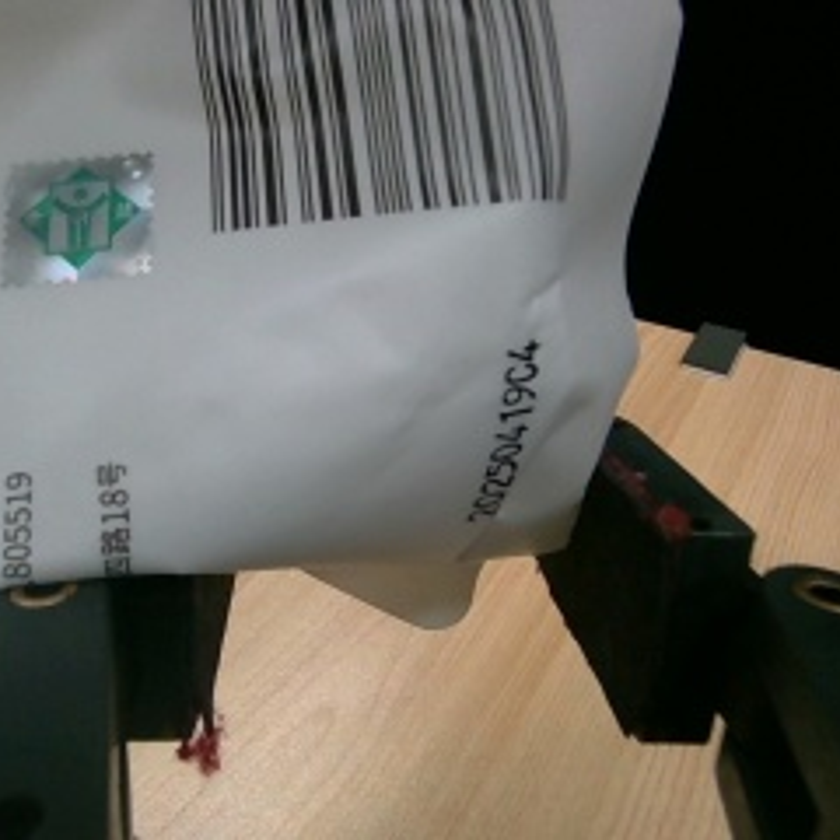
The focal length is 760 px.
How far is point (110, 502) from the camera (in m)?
0.060
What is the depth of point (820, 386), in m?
0.338
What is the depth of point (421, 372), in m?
0.060
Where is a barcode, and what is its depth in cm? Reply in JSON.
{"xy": [383, 99], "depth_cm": 6.1}
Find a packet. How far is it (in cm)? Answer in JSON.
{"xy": [152, 306], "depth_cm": 6.1}
